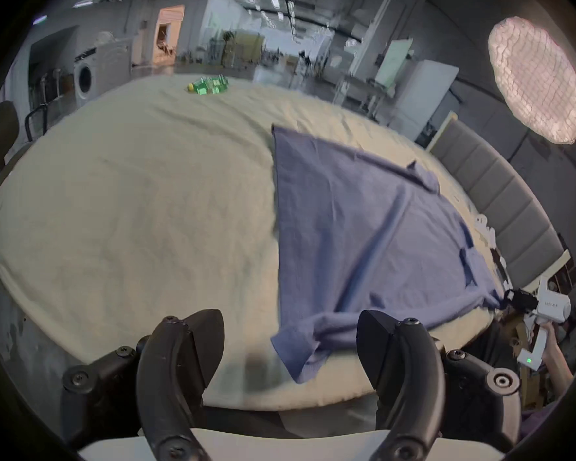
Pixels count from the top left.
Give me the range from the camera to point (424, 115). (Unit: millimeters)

About 2009 mm

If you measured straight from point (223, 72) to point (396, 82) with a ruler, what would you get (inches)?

About 153.3 in

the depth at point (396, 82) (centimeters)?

About 266.8 cm

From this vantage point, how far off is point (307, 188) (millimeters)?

About 282 mm

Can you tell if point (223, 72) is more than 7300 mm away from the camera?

No

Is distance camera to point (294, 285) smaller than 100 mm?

No

